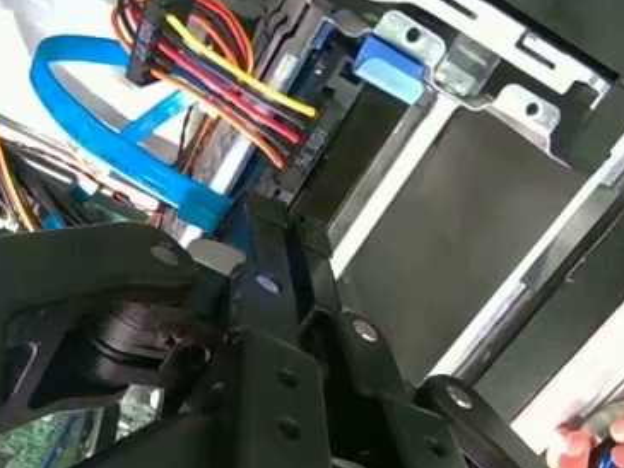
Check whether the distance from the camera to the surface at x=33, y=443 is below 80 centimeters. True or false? true
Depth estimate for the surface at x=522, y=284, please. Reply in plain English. About 18.6 centimeters.
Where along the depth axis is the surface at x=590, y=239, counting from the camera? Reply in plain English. It's roughly 17.8 centimeters from the lens.
